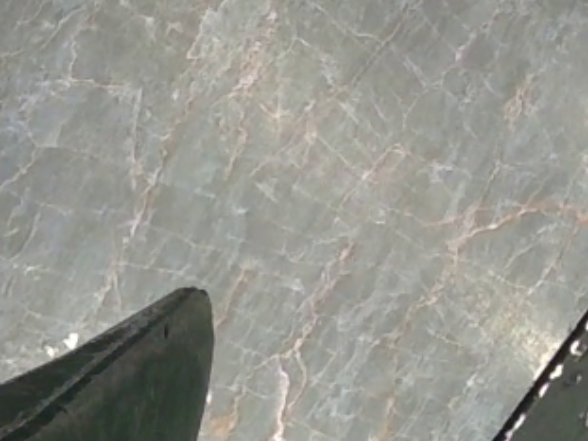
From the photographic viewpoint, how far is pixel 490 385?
0.409 meters

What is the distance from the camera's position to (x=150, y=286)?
0.326 metres

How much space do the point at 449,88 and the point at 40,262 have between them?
18.0 cm

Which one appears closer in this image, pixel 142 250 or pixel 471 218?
pixel 142 250

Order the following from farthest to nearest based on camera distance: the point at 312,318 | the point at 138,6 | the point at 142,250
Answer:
the point at 312,318, the point at 142,250, the point at 138,6

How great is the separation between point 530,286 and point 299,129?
0.506 feet

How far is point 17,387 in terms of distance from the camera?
0.105 m

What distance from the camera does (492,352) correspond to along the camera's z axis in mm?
405

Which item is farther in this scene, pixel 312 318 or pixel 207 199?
pixel 312 318

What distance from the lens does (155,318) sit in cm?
12.8

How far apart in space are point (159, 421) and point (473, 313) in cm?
28.9

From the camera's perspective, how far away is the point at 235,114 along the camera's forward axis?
12.69 inches

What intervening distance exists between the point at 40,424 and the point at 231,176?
0.239 m

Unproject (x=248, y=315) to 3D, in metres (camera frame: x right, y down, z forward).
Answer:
(-0.017, 0.039, 0.345)

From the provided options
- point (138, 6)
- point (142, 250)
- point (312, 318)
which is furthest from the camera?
point (312, 318)

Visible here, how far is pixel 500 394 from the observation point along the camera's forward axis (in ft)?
1.356

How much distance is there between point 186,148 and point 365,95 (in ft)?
0.256

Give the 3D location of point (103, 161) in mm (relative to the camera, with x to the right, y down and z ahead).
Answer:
(-66, -21, 308)

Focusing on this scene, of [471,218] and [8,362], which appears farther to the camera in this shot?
[471,218]

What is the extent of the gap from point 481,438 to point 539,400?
0.040m

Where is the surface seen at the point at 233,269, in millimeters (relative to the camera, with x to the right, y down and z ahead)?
(-22, 20, 338)

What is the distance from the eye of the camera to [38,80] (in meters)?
0.293

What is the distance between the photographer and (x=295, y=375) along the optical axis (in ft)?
1.186
